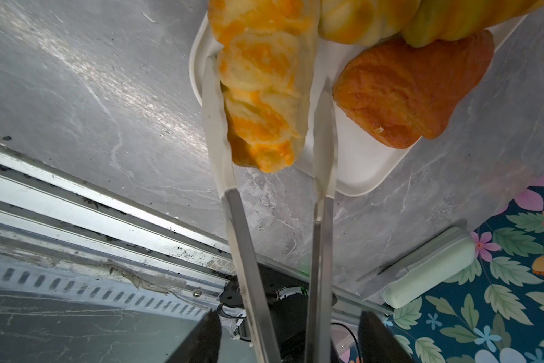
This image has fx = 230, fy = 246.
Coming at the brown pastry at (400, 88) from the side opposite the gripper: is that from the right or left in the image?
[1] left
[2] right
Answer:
2
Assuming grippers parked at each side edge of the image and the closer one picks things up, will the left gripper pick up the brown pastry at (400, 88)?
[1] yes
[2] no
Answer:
2
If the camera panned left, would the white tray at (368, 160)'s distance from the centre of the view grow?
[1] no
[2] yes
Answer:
2
